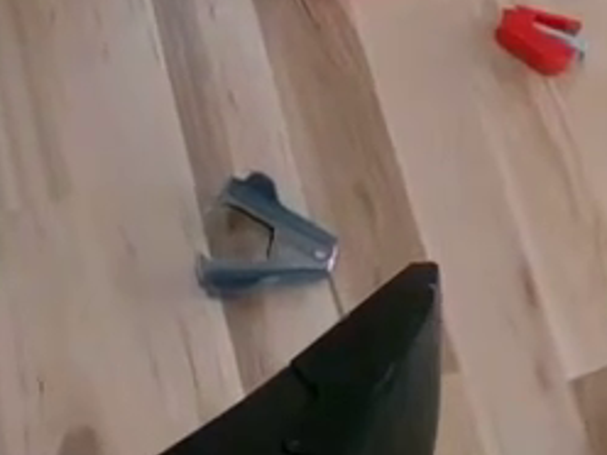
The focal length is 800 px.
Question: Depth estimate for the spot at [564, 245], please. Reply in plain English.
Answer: The spot at [564, 245] sits about 35.3cm away.

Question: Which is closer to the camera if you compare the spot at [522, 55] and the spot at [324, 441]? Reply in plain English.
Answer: The spot at [324, 441] is nearer the lens.

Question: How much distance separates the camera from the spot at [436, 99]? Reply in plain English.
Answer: Roughly 37.0cm.

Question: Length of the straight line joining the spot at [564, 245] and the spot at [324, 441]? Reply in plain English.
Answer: That's roughly 31.2cm.

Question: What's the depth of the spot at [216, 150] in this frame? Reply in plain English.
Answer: 36.8cm, roughly.

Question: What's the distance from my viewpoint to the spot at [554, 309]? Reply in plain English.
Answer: It's roughly 34.7cm from the lens.

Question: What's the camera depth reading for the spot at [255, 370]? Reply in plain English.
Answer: About 34.8cm from the camera.

